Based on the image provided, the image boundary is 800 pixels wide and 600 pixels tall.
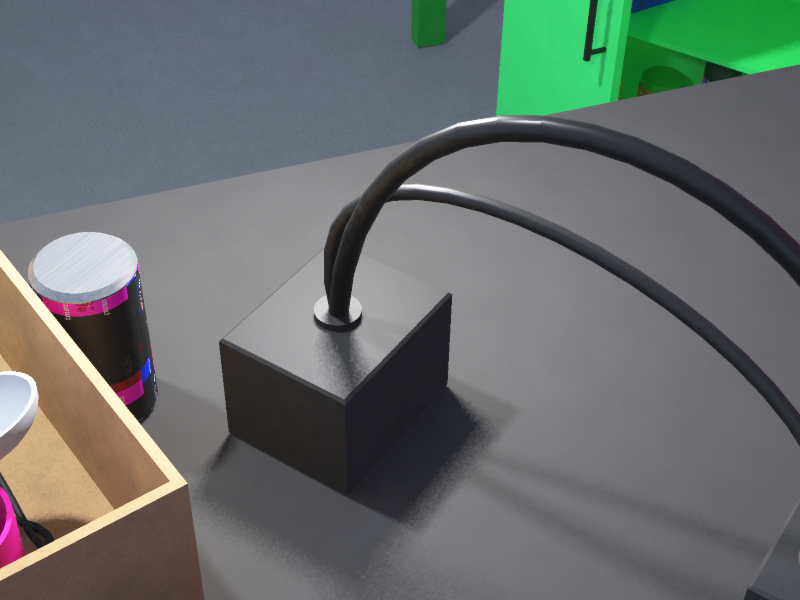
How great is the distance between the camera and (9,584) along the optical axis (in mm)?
635

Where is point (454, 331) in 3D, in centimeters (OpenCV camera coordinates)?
(3.9, 2.2, 93.8)

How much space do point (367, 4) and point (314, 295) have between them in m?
2.379

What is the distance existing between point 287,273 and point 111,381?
196mm

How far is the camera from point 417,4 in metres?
2.897

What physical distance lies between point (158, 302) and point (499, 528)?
0.312 meters

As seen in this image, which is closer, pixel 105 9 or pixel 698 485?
pixel 698 485

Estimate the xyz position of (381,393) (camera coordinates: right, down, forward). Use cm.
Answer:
(-1.1, 5.7, 80.6)

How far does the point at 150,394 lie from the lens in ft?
2.837

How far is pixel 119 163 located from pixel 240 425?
6.138ft

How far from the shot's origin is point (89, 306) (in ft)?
2.571

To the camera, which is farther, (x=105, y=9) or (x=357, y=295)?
(x=105, y=9)

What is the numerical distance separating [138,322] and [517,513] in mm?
264

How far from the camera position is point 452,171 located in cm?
108.1

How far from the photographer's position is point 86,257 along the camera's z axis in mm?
805

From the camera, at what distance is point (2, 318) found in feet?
2.811

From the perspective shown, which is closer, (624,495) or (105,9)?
(624,495)

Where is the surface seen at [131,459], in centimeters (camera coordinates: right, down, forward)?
(-14.8, 8.8, 72.5)

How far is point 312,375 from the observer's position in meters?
0.783

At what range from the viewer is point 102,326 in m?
0.797

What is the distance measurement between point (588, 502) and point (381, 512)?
0.426ft
